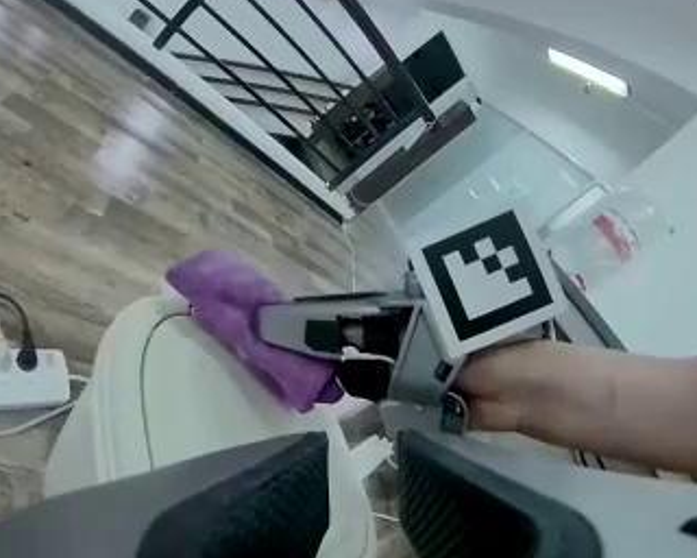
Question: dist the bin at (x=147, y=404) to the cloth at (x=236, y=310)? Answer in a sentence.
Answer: The bin at (x=147, y=404) and the cloth at (x=236, y=310) sit about 0.086 m from each other.

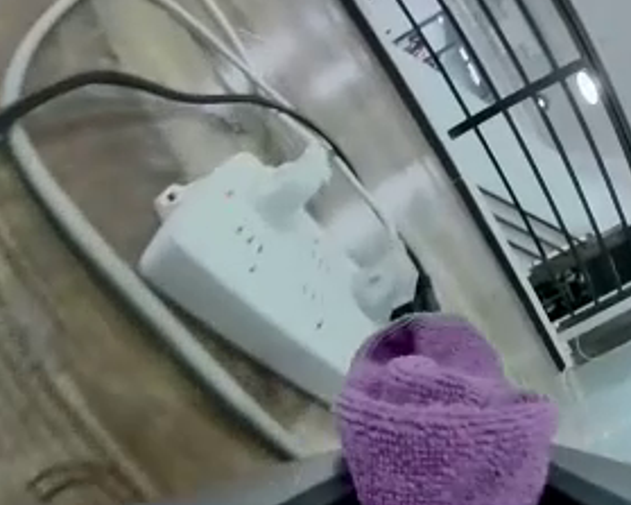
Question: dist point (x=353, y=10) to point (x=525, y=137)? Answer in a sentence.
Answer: Point (x=353, y=10) and point (x=525, y=137) sit about 1.131 m from each other.

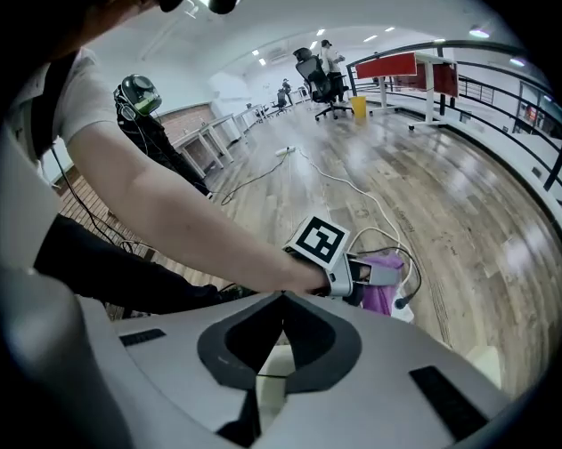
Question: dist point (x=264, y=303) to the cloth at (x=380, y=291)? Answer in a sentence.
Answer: Point (x=264, y=303) and the cloth at (x=380, y=291) sit about 0.191 m from each other.

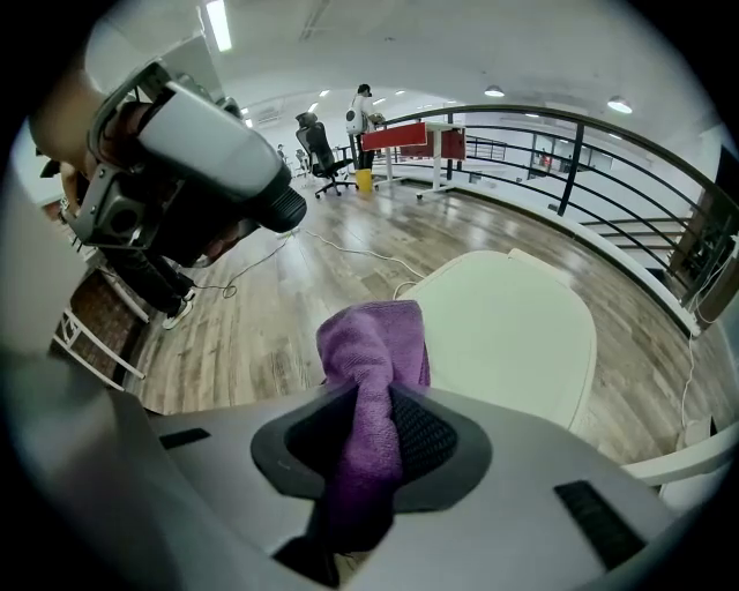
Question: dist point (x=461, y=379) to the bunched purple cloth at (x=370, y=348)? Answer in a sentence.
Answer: Point (x=461, y=379) and the bunched purple cloth at (x=370, y=348) sit about 0.072 m from each other.

